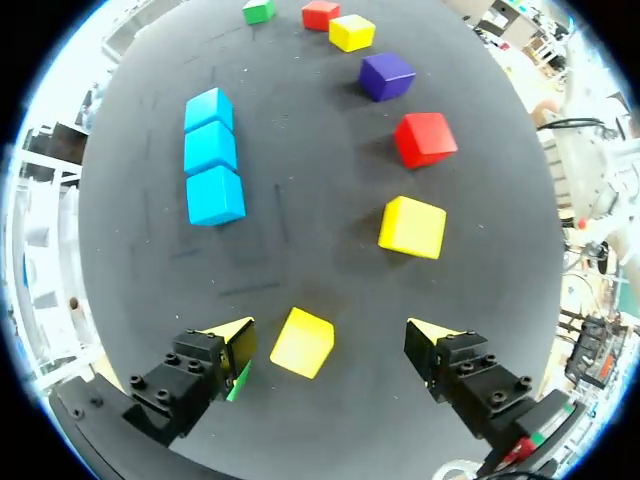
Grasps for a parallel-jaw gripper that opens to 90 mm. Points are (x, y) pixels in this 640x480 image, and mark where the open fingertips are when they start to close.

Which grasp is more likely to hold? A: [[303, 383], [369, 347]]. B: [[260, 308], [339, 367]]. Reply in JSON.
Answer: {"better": "B", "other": "slips"}

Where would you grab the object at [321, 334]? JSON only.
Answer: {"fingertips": [[270, 318], [340, 350]]}

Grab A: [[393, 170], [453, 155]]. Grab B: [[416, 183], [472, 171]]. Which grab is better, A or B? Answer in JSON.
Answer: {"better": "A", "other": "slips"}

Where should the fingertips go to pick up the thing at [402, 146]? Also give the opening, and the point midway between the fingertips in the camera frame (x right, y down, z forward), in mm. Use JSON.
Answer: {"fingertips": [[402, 111], [434, 185]], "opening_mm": 64, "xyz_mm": [66, -73, 133]}

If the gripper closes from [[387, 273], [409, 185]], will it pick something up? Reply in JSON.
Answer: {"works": true}

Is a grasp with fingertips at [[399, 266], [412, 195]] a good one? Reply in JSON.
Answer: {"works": true}

